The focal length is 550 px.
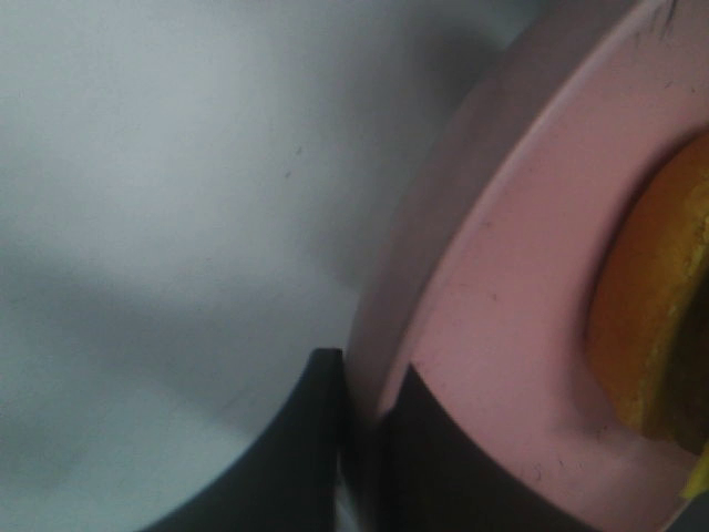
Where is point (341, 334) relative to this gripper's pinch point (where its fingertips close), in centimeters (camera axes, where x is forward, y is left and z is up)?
(13.0, 0.6, -0.9)

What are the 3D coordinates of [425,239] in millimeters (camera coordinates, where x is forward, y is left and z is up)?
(84, -11, 1)

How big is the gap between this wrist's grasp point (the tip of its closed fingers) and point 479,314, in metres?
0.03

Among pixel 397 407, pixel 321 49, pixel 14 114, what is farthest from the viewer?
pixel 321 49

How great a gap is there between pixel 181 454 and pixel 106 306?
0.250ft

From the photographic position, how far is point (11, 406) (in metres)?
0.17

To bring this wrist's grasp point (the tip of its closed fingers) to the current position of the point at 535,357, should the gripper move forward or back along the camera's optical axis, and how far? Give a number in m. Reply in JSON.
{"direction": "forward", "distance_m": 0.025}

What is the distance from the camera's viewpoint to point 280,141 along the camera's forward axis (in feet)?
0.65

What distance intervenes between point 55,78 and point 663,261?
164 millimetres

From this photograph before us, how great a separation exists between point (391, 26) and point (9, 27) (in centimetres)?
12.4

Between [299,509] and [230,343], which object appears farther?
[230,343]

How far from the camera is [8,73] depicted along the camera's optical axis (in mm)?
144

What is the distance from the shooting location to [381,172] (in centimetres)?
22.9

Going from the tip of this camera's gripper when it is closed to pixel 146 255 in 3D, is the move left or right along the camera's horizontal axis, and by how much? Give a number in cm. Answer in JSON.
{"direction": "left", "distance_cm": 6.8}

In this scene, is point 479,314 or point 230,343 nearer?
point 479,314

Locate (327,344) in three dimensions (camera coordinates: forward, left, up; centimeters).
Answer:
(24.7, 1.2, -4.5)

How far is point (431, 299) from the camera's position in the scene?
82 mm

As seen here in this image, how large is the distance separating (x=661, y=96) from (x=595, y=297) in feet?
0.18

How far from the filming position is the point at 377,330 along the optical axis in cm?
9.1

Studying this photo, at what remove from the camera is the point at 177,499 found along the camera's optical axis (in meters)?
0.23

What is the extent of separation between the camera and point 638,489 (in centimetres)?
17.6

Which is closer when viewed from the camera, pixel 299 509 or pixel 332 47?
pixel 299 509

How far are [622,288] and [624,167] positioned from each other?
0.105 feet

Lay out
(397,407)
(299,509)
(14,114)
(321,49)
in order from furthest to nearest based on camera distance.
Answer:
(321,49), (14,114), (397,407), (299,509)

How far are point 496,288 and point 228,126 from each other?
10.6 cm

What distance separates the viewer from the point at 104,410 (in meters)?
0.20

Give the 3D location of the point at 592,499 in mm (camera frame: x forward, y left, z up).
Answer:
(170, -72, -78)
